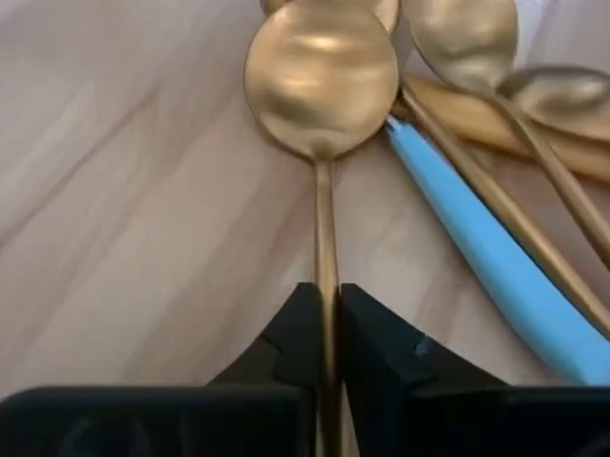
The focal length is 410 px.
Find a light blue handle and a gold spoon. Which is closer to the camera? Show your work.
Light blue handle: pixel (559, 335), depth ≈ 9.8 cm
Gold spoon: pixel (322, 72), depth ≈ 12.3 cm
Depths: 9.8 < 12.3
Answer: light blue handle
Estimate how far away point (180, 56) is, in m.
0.14
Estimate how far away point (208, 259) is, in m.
0.11
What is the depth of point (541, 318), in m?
0.10
